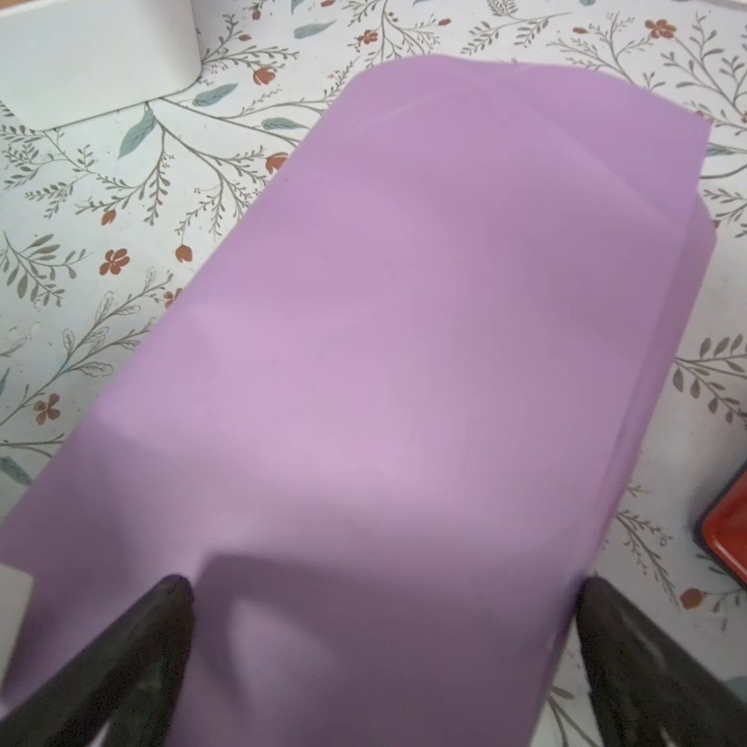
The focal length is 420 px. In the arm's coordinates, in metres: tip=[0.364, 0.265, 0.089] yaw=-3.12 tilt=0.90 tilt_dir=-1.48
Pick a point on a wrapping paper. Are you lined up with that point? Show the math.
Wrapping paper: pixel (358, 444)
Where the gripper would land if it went straight down: (387, 604)
Offset right in the picture ≈ -0.006 m
Offset up in the picture ≈ 0.032 m
Picture right, in the arm's axes = (cos(yaw), sin(yaw)) = (cos(-3.12), sin(-3.12)) = (-1.000, -0.022)
Picture up, in the arm's axes = (-sin(yaw), cos(yaw)) = (0.022, -1.000)
Move = offset right · picture right + offset up · picture up = -0.006 · (-1.000, -0.022) + 0.032 · (0.022, -1.000) = (0.007, -0.032) m
New position = tip + move = (0.364, 0.265) + (0.007, -0.032) = (0.371, 0.233) m
Length of the move = √(0.007² + (-0.032)²) = 0.033 m
Lined up (within 0.02 m)? 0.033 ≥ 0.02, so no
